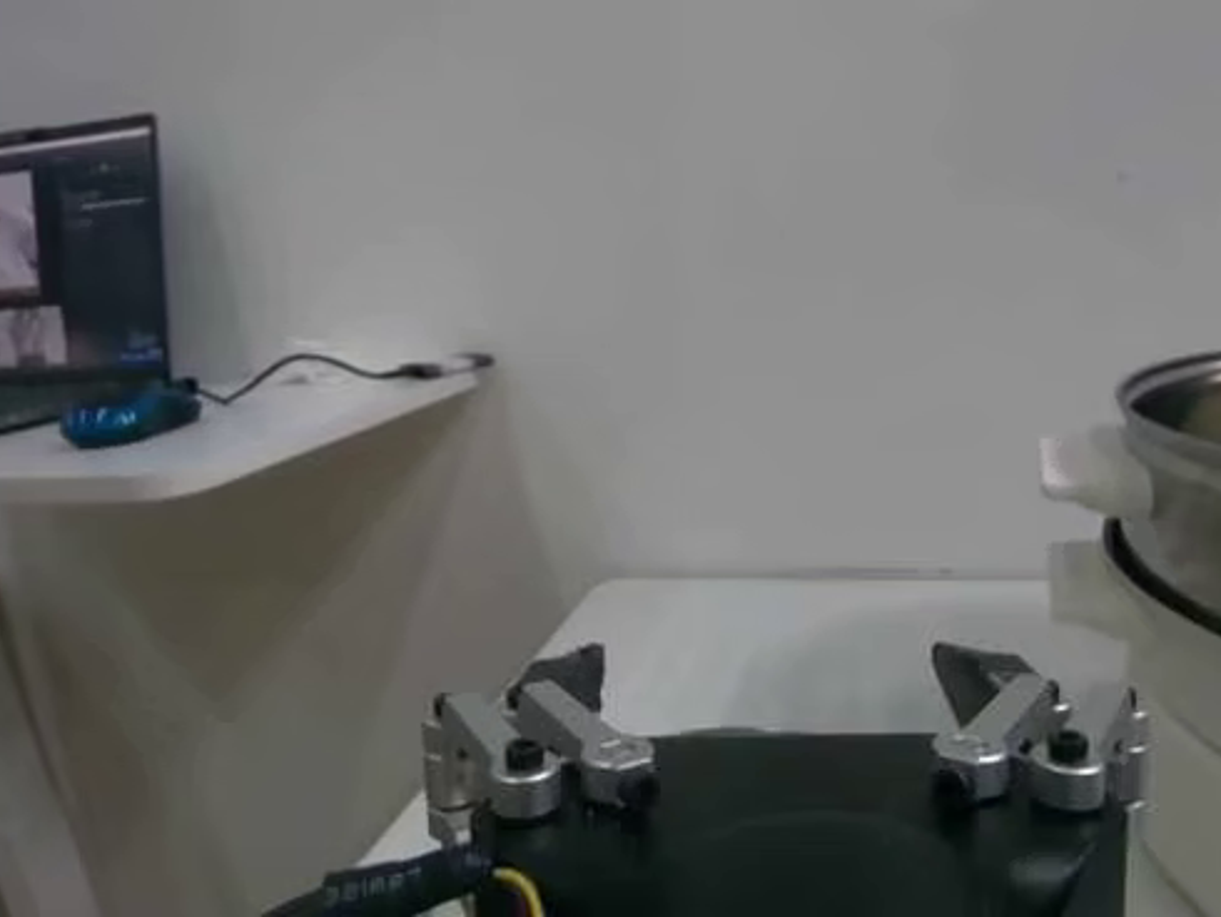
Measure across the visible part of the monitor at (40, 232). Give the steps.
Actual span ~ 24.5 cm
Opposite edges: (36, 129), (46, 376)
Apparent span = sqrt((46 - 36)**2 + (376 - 129)**2) = 247 px
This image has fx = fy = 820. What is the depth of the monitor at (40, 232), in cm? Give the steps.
Depth = focal length * actual span / apparent span = 820 * 24.5 / 247 = 81.3 cm
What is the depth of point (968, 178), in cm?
63.2
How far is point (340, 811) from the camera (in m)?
1.005
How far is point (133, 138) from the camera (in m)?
0.788
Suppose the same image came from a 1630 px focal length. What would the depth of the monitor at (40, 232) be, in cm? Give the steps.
Depth = focal length * actual span / apparent span = 1630 * 24.5 / 247 = 161.7 cm
